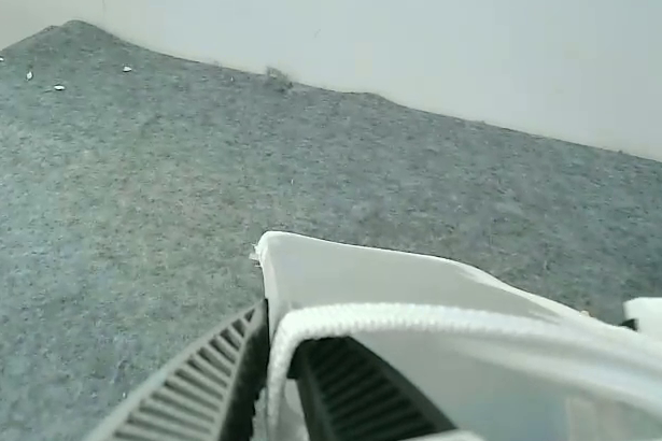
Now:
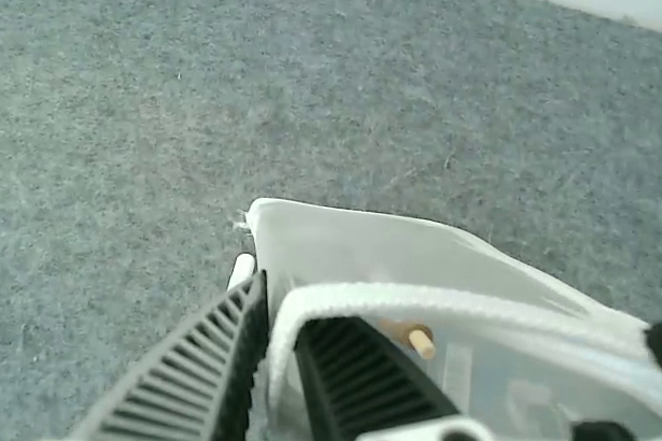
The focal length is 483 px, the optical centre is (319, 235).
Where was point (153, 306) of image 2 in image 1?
hidden
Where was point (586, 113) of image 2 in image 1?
out of view
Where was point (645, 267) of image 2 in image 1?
out of view
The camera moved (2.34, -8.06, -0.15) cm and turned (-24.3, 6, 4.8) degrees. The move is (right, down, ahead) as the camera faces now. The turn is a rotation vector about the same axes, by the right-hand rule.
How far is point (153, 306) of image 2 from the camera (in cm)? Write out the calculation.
In image 1: hidden, so can't triangulate
Estimated depth ≈ 26.5 cm
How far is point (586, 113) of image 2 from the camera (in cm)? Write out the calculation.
In image 1: out of view, so can't triangulate
Estimated depth ≈ 34.2 cm
